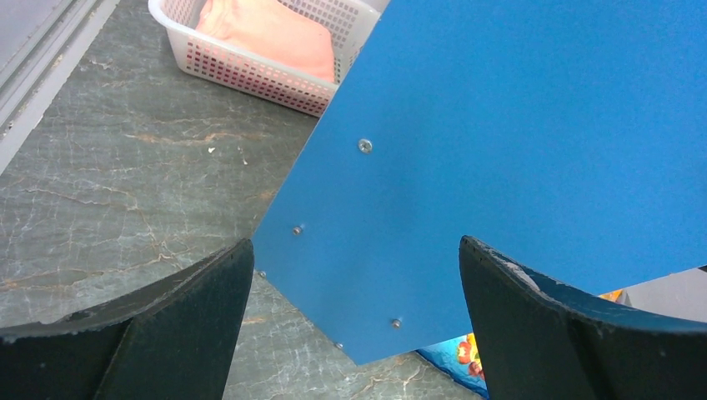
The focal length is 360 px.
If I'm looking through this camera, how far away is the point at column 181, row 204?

About 17.3 inches

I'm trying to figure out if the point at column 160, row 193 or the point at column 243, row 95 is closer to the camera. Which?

The point at column 160, row 193

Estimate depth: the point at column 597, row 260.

About 7.7 inches

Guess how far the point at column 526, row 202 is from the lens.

About 7.9 inches

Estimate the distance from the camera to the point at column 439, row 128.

About 8.0 inches

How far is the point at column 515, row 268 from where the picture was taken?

About 4.2 inches

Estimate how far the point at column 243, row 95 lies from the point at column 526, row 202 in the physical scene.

About 19.2 inches

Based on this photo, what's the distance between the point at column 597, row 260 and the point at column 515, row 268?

About 4.9 inches

